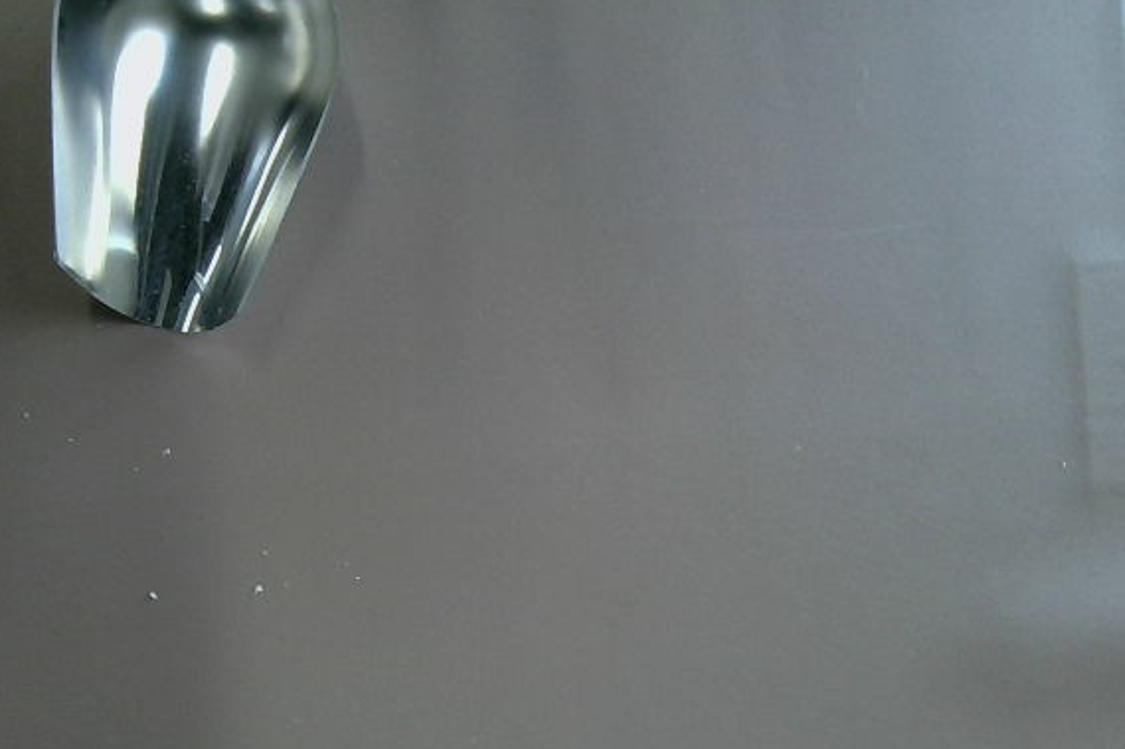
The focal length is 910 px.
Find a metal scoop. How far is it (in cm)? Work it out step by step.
Location: (190, 76)
Endpoints: (54, 152), (309, 152)
Apparent size = 309 − 54 = 255 px
Real size ≈ 8.8 cm
Distance = focal length × real size / apparent size = 910 × 8.8 / 255 = 31.4 cm
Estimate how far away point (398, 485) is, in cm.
35.7
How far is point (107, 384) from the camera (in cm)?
34.7
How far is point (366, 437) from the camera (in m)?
0.36
